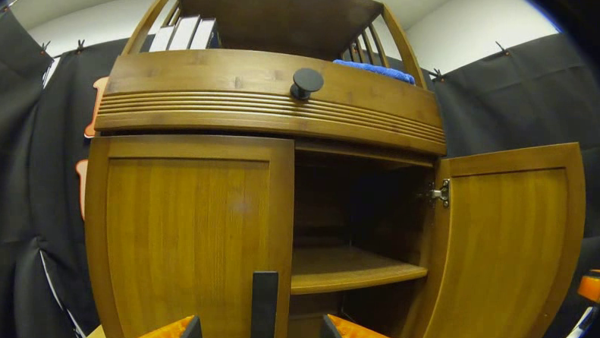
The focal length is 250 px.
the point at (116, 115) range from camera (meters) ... 0.245
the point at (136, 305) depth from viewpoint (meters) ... 0.222
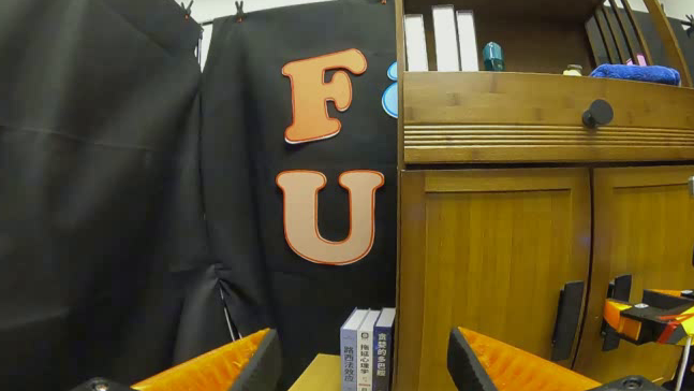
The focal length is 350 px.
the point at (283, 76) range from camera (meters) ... 1.041
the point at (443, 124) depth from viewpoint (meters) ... 0.444
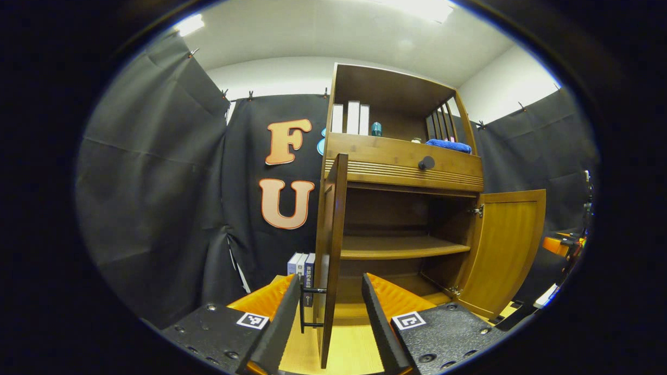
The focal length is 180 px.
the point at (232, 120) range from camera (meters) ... 0.926
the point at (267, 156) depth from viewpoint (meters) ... 0.939
